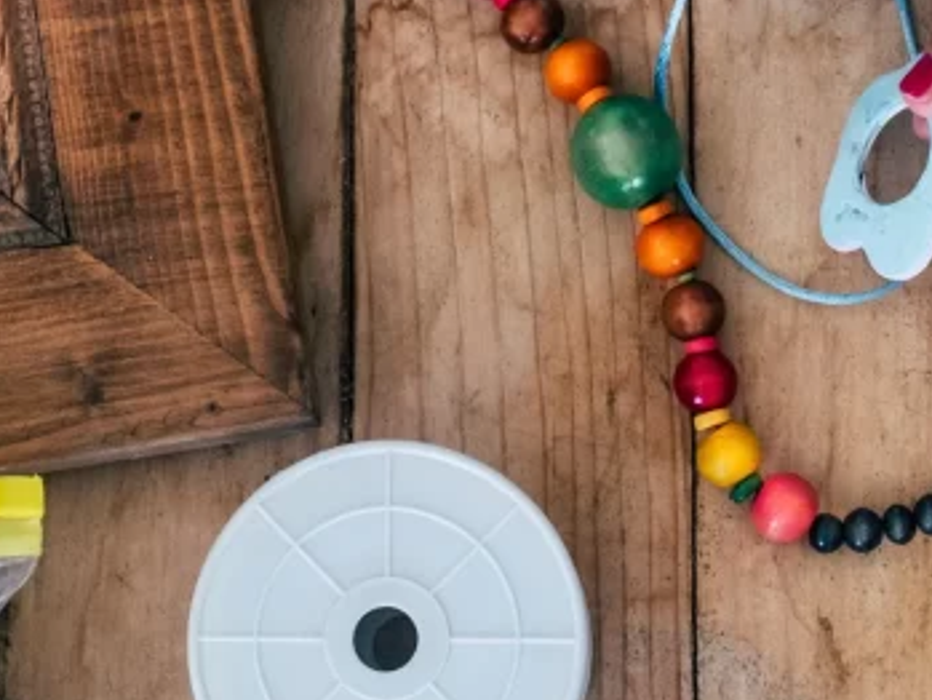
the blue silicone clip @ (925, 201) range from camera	67 centimeters.
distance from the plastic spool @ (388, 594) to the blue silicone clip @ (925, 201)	16 centimeters.
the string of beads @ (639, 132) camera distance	69 centimeters.
